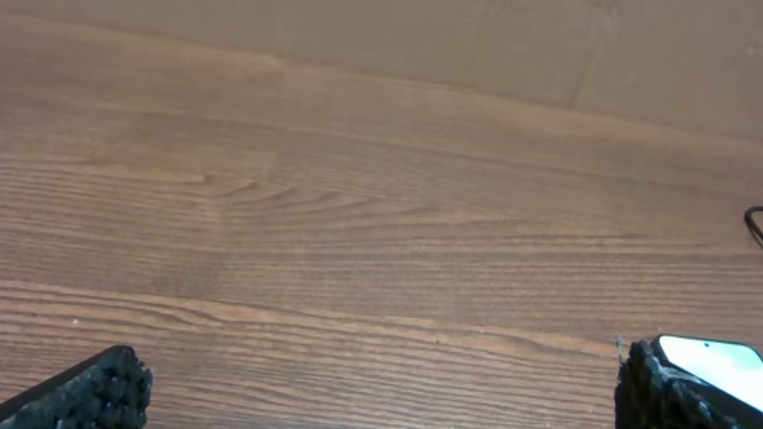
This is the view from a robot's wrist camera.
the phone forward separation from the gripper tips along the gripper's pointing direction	17.1 cm
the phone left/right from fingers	right by 22.1 cm
